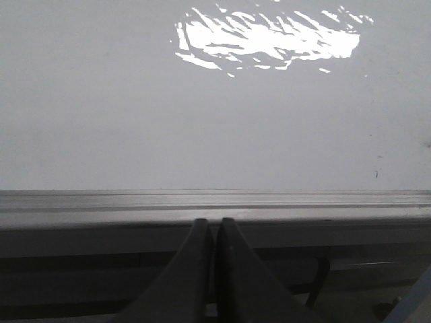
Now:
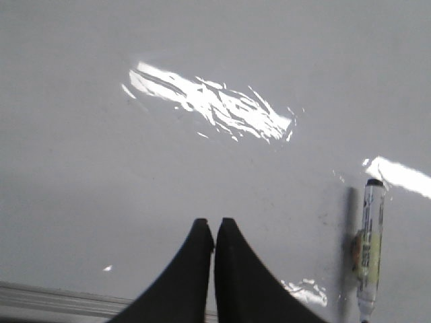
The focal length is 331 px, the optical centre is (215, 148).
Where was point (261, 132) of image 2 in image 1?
out of view
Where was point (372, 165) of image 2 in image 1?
out of view
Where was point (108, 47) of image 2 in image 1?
out of view
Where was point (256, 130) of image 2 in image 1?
out of view
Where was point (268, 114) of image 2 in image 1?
out of view
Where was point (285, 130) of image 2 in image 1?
out of view
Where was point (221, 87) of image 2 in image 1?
out of view
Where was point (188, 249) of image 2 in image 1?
on the gripper
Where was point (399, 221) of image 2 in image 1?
out of view
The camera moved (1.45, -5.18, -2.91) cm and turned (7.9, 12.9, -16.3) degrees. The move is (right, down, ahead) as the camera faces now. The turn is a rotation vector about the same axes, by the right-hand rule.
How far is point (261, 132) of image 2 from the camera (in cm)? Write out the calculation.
Match in image 1: out of view, so can't triangulate
Depth: about 28.0 cm
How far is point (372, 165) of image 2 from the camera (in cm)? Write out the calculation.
Match in image 1: out of view, so can't triangulate
Depth: about 32.8 cm
